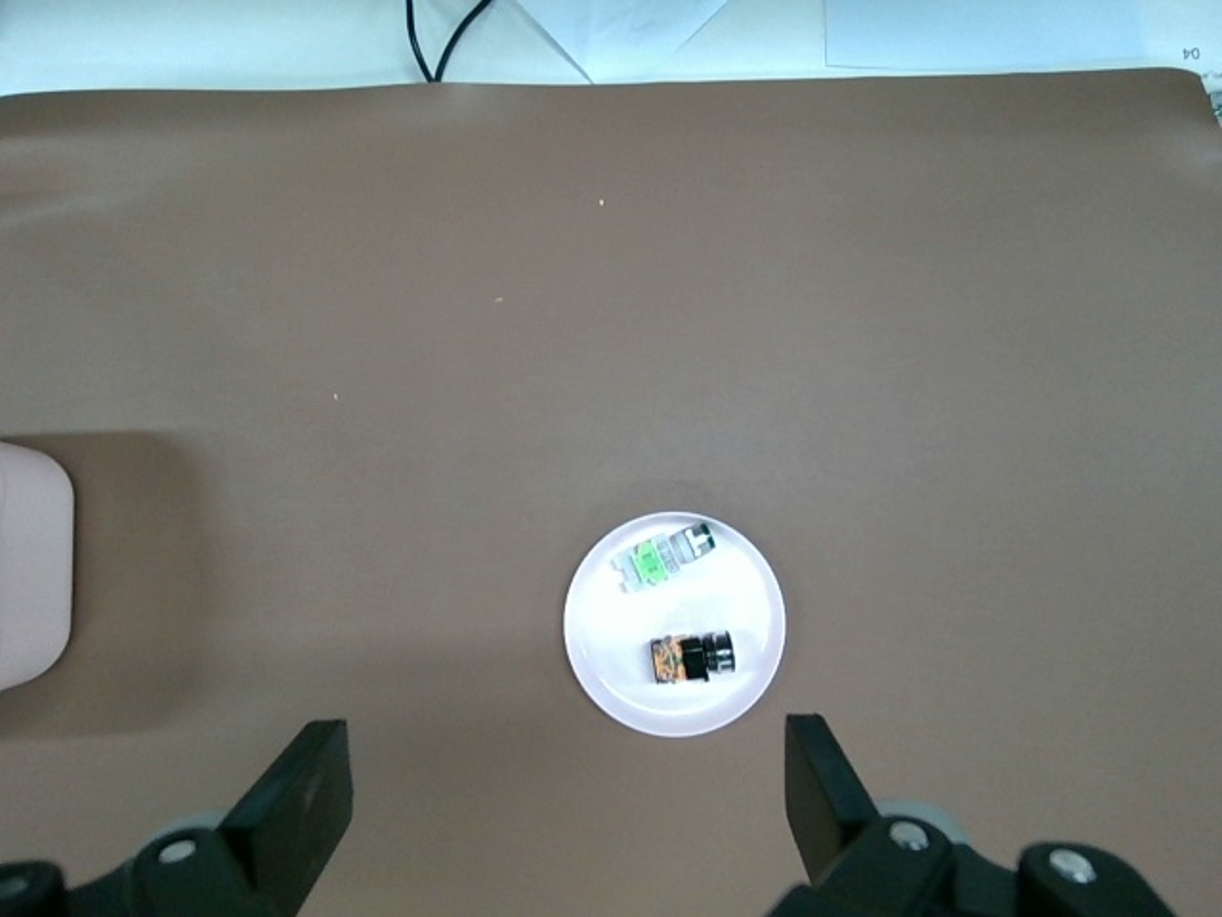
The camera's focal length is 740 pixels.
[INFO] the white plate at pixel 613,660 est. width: 19 cm
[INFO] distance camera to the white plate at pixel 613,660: 63 cm
